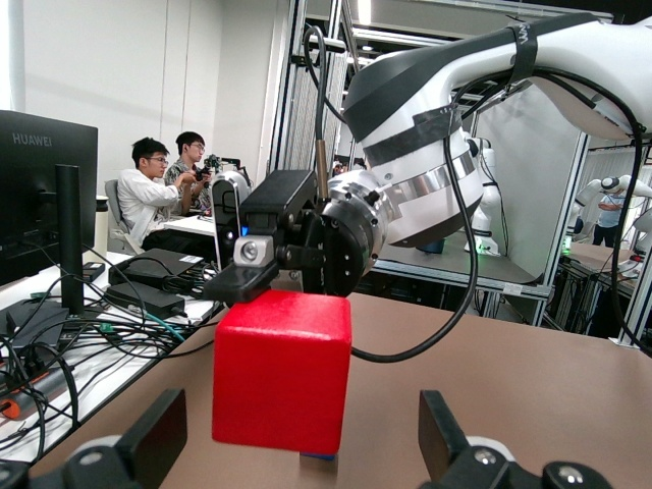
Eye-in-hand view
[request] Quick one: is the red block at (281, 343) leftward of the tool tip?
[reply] yes
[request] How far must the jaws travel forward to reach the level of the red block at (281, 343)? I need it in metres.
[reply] 0.041 metres along the approach axis.
